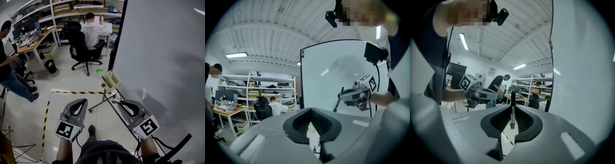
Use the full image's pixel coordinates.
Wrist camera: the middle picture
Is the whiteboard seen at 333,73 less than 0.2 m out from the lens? no
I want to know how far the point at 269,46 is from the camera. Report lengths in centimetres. 119.1 cm
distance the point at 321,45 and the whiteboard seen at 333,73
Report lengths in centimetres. 34.5 cm
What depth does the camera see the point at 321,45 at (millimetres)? 437 mm
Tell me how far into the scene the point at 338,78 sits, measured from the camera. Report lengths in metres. 0.344 m
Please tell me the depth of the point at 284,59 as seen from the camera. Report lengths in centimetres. 206.0 cm
